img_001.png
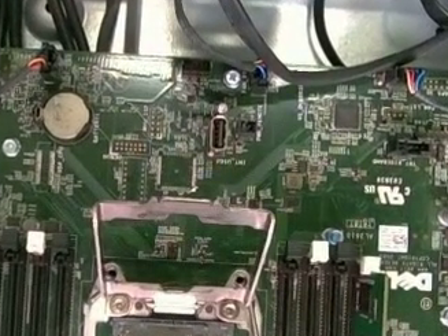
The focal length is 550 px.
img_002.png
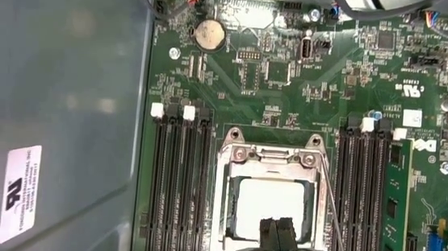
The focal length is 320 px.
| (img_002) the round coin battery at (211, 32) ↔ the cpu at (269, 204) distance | 5 in |
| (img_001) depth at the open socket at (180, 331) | 9 in |
